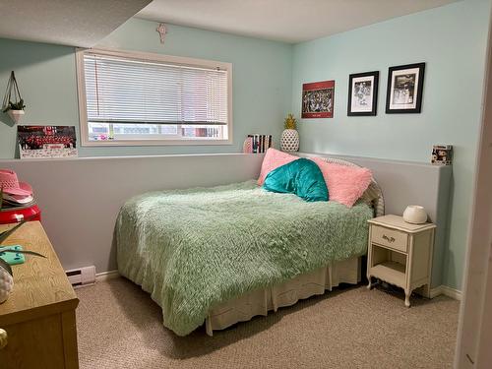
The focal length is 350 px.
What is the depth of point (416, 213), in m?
2.729
